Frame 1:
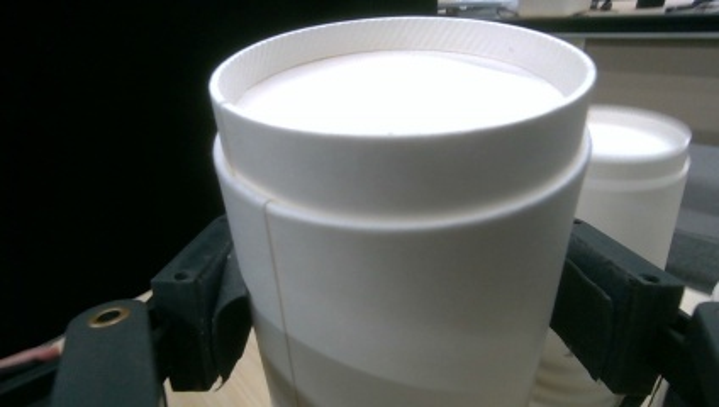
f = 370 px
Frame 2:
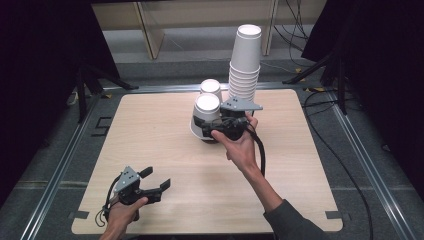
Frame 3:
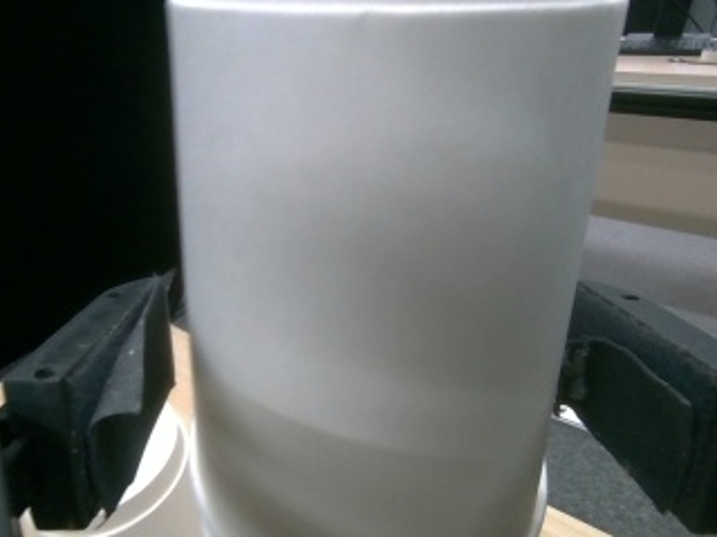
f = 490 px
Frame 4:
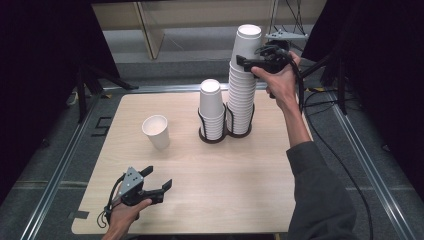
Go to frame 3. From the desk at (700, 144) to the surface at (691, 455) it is 1526 millimetres.
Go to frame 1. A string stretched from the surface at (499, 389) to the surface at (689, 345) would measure 32 millimetres.
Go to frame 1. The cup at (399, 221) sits 47 millimetres from the camera.
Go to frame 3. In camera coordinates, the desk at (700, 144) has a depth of 1311 millimetres.
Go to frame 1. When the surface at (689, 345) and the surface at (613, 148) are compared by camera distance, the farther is the surface at (613, 148).
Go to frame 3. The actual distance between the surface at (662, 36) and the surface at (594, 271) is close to 805 millimetres.
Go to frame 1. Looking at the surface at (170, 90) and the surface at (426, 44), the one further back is the surface at (170, 90).
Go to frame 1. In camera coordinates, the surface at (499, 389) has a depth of 68 millimetres.
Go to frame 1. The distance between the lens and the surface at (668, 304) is 64 millimetres.
